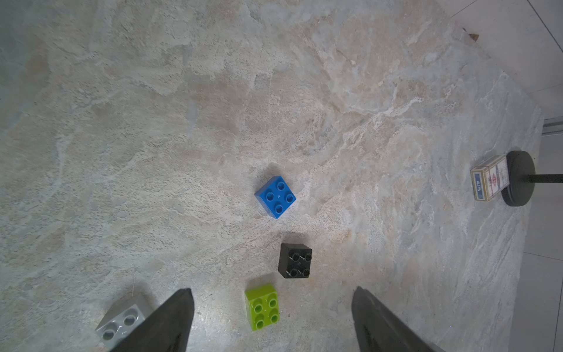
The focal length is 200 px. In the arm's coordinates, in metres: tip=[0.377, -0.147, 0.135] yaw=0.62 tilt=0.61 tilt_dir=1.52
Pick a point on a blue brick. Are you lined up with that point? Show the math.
Blue brick: at (274, 196)
Spot straight below the gripper: (227, 237)
Gap right in the picture ≈ 0.044 m
Gap up in the picture ≈ 0.040 m
Picture right, in the arm's axes = (cos(yaw), sin(yaw)) = (cos(0.62), sin(0.62)) = (0.814, 0.581)
Picture up, in the arm's axes = (-sin(yaw), cos(yaw)) = (-0.581, 0.814)
Move = gap right * picture right + gap up * picture up = 0.044 * (0.814, 0.581) + 0.040 * (-0.581, 0.814) = (0.013, 0.058) m
Goal = tip + move = (0.377, -0.147) + (0.013, 0.058) = (0.390, -0.089) m
Length of the move = sqrt(0.013^2 + 0.058^2) = 0.059 m
Lined up (within 0.02 m)? 0.059 >= 0.02, so no
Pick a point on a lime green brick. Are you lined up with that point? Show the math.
Lime green brick: at (262, 308)
Spot straight below the gripper: (227, 237)
Gap right in the picture ≈ 0.032 m
Gap up in the picture ≈ -0.068 m
Picture right, in the arm's axes = (cos(yaw), sin(yaw)) = (cos(0.62), sin(0.62)) = (0.814, 0.581)
Picture up, in the arm's axes = (-sin(yaw), cos(yaw)) = (-0.581, 0.814)
Move = gap right * picture right + gap up * picture up = 0.032 * (0.814, 0.581) + (-0.068) * (-0.581, 0.814) = (0.066, -0.037) m
Goal = tip + move = (0.377, -0.147) + (0.066, -0.037) = (0.443, -0.184) m
Length of the move = sqrt(0.066^2 + (-0.037)^2) = 0.076 m
Lined up (within 0.02 m)? 0.076 >= 0.02, so no
